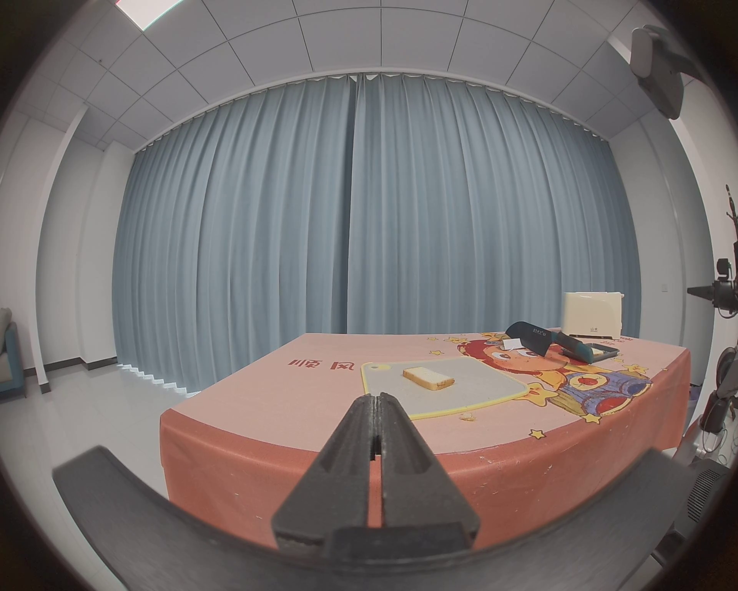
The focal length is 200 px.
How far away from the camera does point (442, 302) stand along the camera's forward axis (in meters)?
1.20

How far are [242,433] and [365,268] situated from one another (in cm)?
112.1

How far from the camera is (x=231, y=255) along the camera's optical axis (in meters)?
1.26

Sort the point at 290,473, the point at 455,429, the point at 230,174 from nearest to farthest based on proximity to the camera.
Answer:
the point at 290,473
the point at 455,429
the point at 230,174

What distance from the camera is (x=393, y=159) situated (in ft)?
3.98

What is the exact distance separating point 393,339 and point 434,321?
0.64 meters

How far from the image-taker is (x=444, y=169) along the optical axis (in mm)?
1197

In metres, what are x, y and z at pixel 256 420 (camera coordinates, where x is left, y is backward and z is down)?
(0.136, -0.201, 0.153)

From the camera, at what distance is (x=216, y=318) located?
4.200ft

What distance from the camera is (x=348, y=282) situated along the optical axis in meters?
1.18

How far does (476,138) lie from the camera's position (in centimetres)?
119.2

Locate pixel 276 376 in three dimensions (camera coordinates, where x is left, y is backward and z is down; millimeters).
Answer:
(168, -334, 149)

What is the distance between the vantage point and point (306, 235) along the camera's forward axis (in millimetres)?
1213

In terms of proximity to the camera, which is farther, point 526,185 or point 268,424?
point 526,185

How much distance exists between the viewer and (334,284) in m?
1.21

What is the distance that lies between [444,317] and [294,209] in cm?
120.6

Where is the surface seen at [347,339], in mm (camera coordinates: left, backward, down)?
(70, -649, 146)

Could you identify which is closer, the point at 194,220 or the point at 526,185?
the point at 526,185

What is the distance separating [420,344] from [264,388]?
436 mm

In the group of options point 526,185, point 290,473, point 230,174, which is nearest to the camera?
point 290,473

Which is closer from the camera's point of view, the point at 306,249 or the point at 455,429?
the point at 455,429

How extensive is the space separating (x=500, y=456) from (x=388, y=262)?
114.3 cm

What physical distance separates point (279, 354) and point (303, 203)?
3.583 ft
